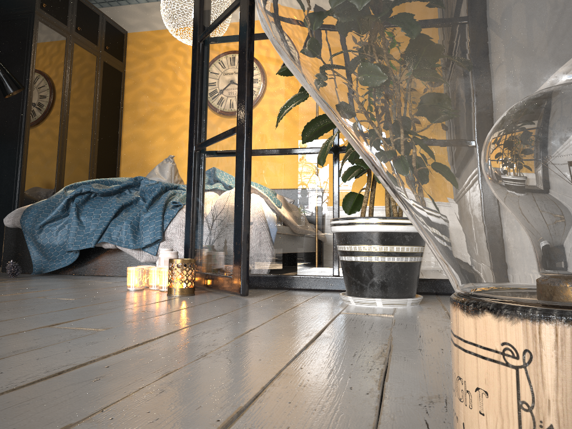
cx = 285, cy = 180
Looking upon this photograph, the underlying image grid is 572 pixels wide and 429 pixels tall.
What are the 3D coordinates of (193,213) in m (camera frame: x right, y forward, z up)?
(-0.44, 2.35, -0.16)

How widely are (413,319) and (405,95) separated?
1.22 meters

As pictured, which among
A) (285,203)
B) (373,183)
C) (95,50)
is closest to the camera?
(373,183)

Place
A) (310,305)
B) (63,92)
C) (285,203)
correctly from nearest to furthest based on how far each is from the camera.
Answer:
(310,305) < (285,203) < (63,92)

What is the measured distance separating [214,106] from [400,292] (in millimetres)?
1150

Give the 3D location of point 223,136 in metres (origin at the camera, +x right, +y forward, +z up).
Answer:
(-0.26, 2.09, 0.19)

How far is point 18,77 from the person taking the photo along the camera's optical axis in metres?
4.22

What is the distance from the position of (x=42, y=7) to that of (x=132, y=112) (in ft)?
4.92

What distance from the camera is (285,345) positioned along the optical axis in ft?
3.20

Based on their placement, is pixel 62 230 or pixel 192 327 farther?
pixel 62 230

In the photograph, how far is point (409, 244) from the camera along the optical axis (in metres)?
1.64

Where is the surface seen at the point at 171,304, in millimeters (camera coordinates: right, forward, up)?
(-376, 1625, -408)

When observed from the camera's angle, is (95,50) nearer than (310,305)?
No

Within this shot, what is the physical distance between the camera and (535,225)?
242 mm

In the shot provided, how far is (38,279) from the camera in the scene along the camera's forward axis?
2702mm

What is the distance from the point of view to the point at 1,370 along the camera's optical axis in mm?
752

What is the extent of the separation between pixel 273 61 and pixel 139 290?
1222 millimetres

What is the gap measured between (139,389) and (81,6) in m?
5.01

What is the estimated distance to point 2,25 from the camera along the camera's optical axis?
4.33 metres

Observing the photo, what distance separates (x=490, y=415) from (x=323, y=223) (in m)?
1.96

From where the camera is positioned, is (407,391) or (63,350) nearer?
(407,391)

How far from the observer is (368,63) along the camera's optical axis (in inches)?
10.2

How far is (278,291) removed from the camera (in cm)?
215
